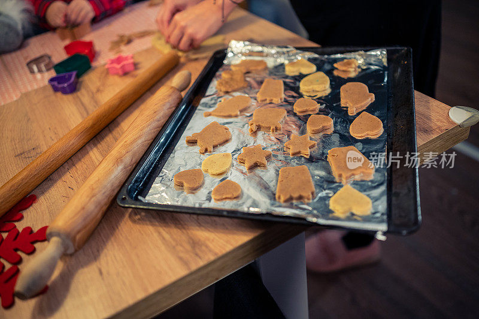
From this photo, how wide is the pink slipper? Approximately 0.085 m.
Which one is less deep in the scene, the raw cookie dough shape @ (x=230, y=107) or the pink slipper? The raw cookie dough shape.
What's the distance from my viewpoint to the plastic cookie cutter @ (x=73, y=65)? Approximately 0.811 m.
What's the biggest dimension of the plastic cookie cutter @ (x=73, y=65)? Approximately 0.066 m.
